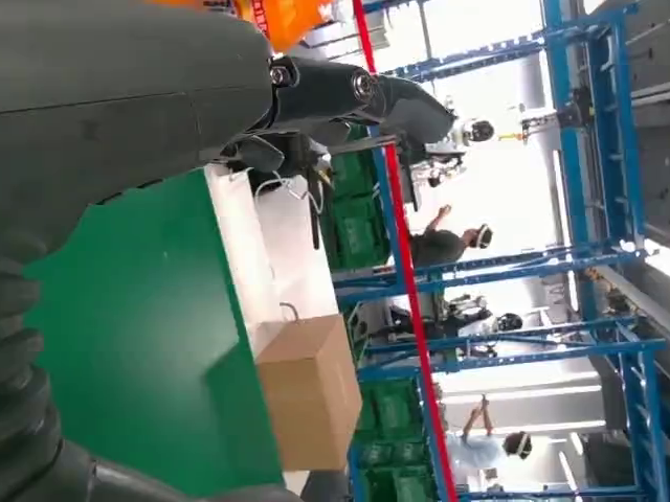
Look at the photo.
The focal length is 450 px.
- between point [276, 421] and point [112, 451] which is further from camera
- point [276, 421]
- Find the distance between point [79, 436] and the camera. A rough figure will do.
- 40 cm
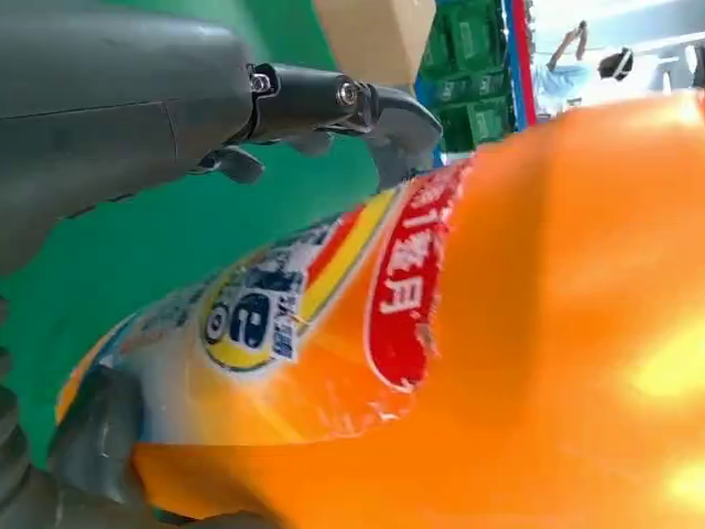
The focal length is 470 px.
- between point [44, 267] and point [133, 292] which is further from camera
- point [133, 292]
- Find the distance between point [51, 316] and the camera. A rough figure will do.
- 29 cm
